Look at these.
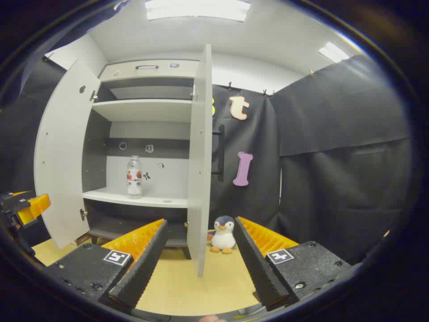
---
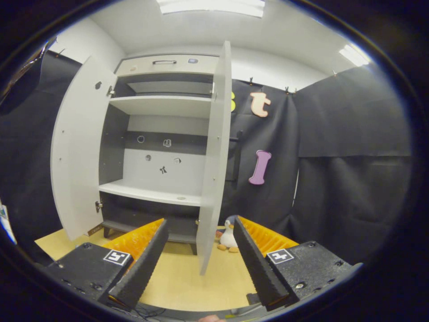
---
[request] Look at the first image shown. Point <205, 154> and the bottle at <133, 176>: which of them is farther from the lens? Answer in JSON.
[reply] {"value": "bottle at <133, 176>"}
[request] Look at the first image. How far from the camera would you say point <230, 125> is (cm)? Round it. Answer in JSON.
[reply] {"value_cm": 116}
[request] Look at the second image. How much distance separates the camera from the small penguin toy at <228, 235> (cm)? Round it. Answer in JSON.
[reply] {"value_cm": 70}
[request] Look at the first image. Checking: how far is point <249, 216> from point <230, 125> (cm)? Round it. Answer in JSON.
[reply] {"value_cm": 89}
